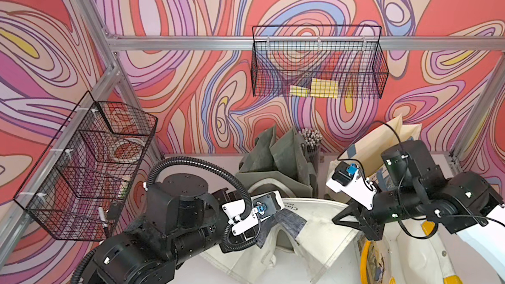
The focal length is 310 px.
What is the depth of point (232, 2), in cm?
85.6
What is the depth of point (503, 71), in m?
0.968
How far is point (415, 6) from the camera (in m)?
0.871
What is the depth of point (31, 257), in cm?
67.1
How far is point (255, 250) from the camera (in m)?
0.779
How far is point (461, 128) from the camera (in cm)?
118.7
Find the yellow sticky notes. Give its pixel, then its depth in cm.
(321, 87), 93.7 cm
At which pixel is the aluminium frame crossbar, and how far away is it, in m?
(257, 44), 0.896 m
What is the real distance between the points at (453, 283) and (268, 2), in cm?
84.9
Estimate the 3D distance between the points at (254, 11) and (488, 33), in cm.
68.1
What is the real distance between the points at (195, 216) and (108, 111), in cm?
74.9
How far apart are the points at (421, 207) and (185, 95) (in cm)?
89.3
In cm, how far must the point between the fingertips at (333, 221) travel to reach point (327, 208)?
3.4
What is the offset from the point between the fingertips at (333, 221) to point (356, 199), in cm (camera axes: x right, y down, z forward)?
2.9, -4.9, -8.9
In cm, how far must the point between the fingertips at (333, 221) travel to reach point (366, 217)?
10.8
